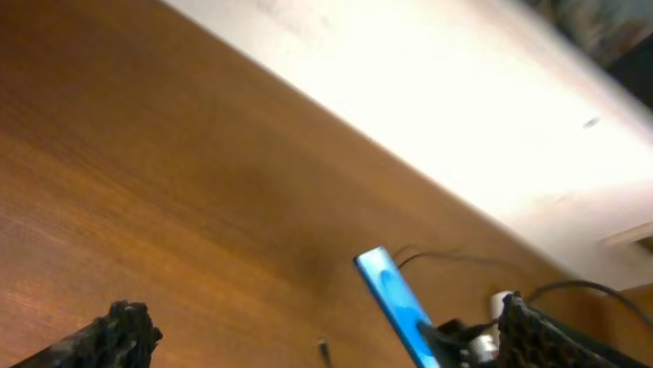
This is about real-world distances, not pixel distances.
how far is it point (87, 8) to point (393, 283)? Approximately 0.691 metres.
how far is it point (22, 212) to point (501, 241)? Approximately 0.968 metres.
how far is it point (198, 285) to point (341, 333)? Approximately 0.238 metres.
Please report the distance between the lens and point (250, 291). I'd estimate 0.549 metres.
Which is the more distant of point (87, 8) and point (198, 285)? point (87, 8)
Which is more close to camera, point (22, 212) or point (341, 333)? Point (22, 212) is nearer the lens.
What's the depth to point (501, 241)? 0.938 metres or so.
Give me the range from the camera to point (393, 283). Its depth is about 0.432 metres.
